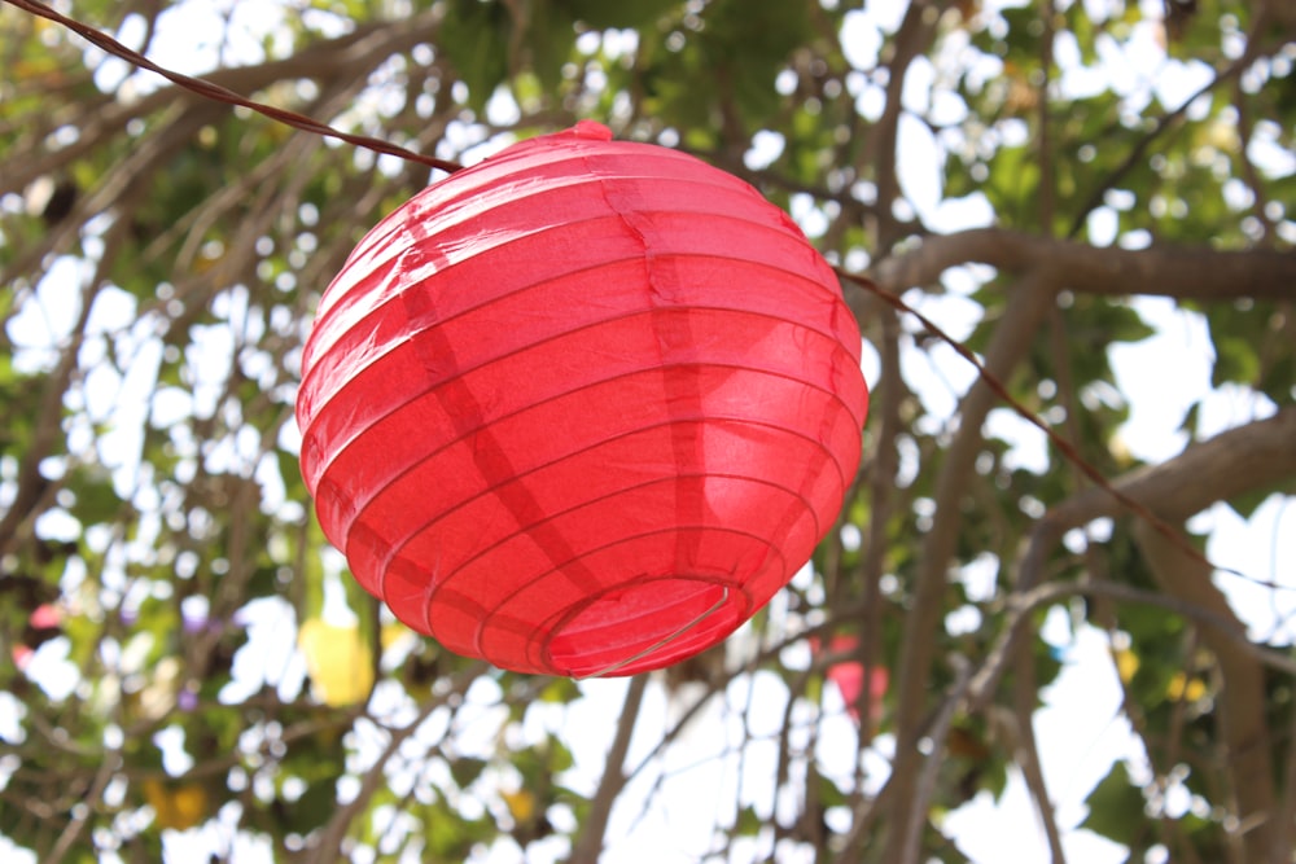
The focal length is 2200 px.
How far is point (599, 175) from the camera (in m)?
0.729
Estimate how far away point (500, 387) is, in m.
0.687
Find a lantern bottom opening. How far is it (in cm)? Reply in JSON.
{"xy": [646, 626], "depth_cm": 80.7}
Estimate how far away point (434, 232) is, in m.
0.719
